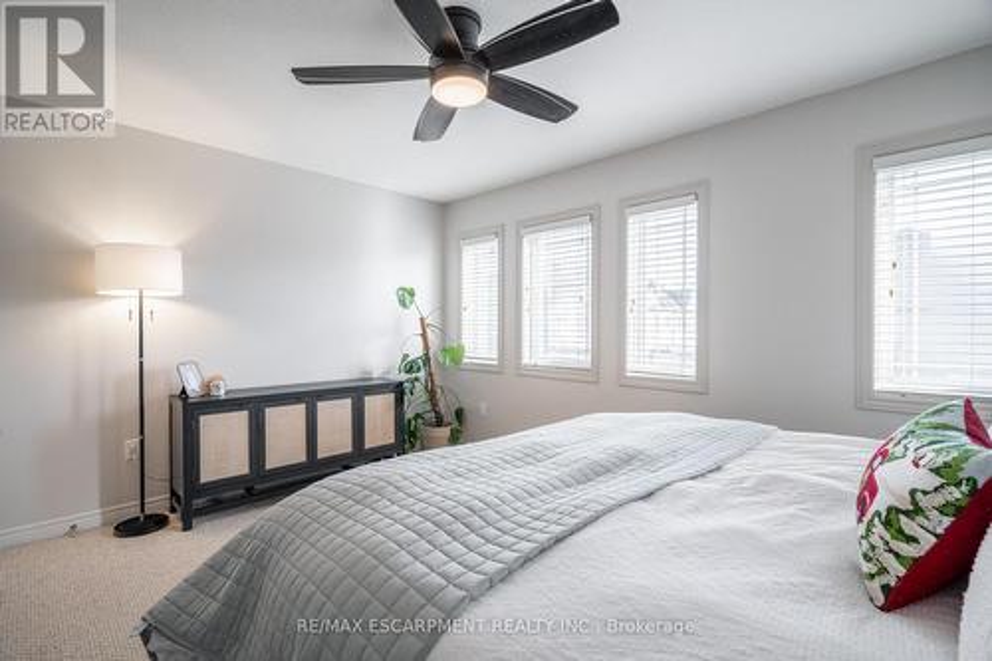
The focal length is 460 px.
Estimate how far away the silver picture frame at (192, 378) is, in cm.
305.9
